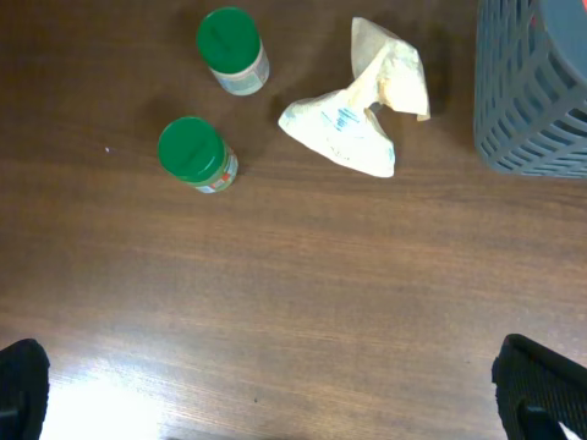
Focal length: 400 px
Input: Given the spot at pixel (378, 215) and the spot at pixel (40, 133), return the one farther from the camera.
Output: the spot at pixel (40, 133)
